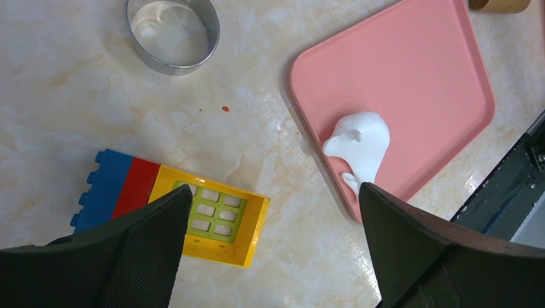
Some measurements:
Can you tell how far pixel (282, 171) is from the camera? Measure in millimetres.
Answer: 291 mm.
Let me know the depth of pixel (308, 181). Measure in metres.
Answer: 0.305 m.
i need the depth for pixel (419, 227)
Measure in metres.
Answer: 0.087 m.
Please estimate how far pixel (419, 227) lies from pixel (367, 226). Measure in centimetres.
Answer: 5.1 cm.
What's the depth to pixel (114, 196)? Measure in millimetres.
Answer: 200 mm.
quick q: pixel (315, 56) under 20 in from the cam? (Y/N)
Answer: Y.
